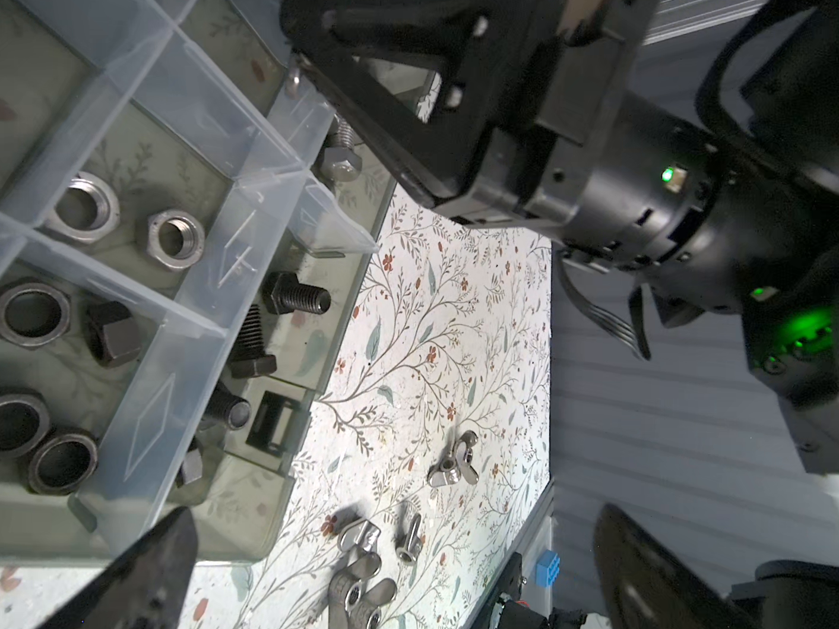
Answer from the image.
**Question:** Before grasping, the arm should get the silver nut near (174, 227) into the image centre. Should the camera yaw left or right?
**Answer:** Left.

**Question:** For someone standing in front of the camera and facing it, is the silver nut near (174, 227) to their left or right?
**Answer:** Right.

